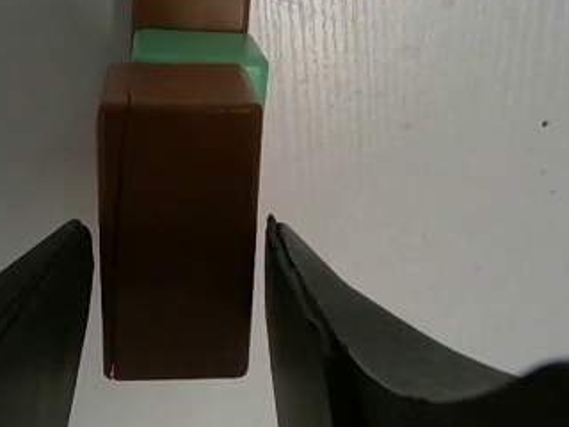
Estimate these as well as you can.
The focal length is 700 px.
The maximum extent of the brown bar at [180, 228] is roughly 65 millimetres.
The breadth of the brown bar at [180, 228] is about 30 millimetres.
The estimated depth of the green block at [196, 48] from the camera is 167 millimetres.
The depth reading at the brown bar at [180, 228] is 135 millimetres.
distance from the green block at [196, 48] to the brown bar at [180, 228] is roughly 51 millimetres
